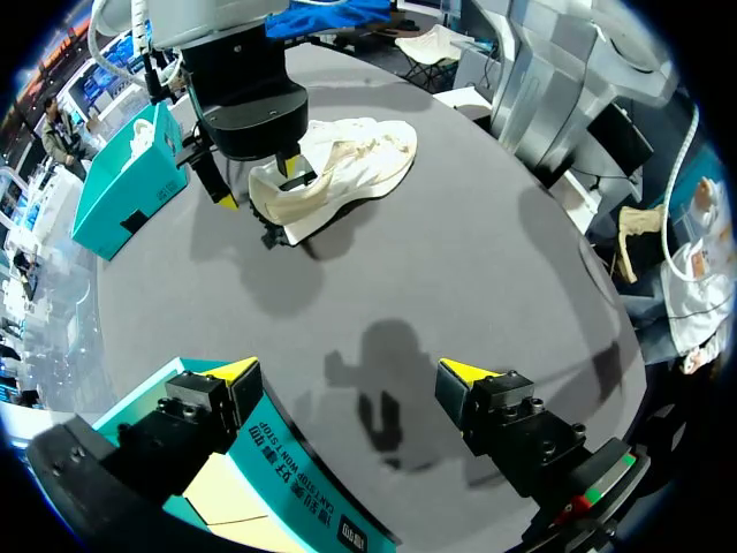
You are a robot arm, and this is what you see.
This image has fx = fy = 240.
The shoe at [346, 160] is at a depth of 0.284 meters.
Between the surface at [179, 272] and the surface at [271, 84], the one more in the foreground is the surface at [271, 84].
Comparing the surface at [241, 186] with the surface at [366, 135], the nearer to the camera is the surface at [366, 135].
From the lens, the surface at [540, 371] is about 0.268 meters away.
